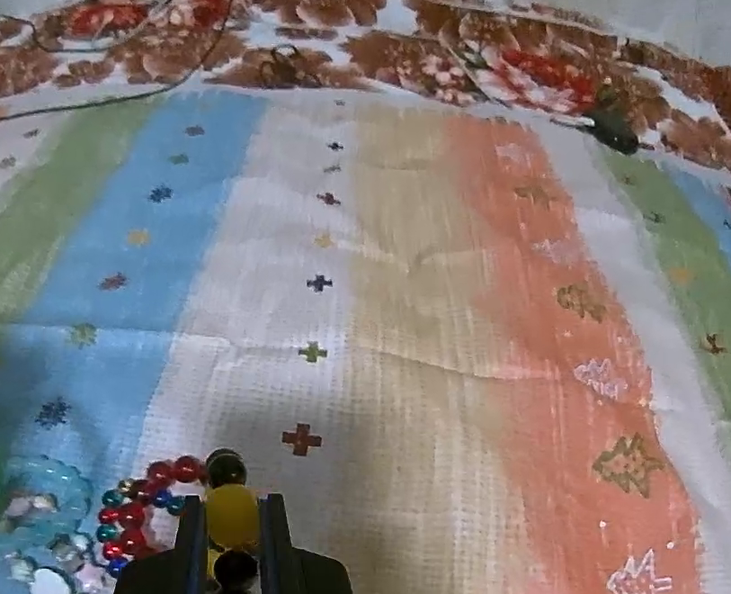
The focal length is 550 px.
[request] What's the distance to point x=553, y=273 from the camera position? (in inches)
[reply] 16.2 in.
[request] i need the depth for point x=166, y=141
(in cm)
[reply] 51.3 cm.
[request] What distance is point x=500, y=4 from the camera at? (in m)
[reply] 0.818 m.
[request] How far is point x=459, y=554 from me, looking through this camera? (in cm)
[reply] 23.9 cm.
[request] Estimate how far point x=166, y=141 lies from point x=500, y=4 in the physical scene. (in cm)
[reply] 62.5 cm.
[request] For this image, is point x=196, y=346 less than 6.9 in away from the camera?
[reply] No.
